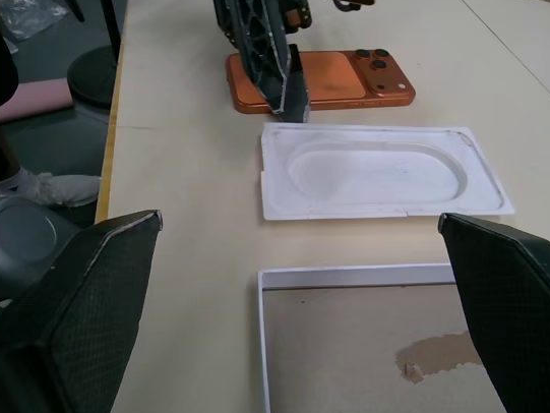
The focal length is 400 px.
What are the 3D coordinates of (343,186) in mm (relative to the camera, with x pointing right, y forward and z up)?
(46, 274, 13)

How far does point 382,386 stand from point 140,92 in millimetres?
274

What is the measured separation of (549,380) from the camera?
0.062 meters

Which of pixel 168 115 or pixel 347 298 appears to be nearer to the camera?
pixel 347 298

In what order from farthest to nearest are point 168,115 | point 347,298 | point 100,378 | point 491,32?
point 491,32 → point 168,115 → point 347,298 → point 100,378

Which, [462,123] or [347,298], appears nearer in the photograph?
[347,298]

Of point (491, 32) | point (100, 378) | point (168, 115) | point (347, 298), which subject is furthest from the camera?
point (491, 32)

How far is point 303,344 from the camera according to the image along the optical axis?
19.7cm

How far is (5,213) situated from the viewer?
0.345 m

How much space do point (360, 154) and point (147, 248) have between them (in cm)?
23.4

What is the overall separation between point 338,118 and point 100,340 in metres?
0.280

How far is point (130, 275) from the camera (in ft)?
0.261

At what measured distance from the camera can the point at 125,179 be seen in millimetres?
265

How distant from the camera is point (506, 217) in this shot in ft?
0.861

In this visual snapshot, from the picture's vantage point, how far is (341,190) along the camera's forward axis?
10.65 inches

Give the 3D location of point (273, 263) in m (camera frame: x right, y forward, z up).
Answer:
(-0.001, 0.230, -0.033)

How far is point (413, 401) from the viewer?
0.601ft

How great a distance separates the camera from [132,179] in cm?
26.6

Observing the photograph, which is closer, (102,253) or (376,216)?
(102,253)

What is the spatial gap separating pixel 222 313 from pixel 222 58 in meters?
0.245

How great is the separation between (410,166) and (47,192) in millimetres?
921

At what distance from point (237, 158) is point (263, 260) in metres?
0.086

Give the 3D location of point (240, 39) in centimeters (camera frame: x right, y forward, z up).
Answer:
(-2.0, 23.3, 9.7)
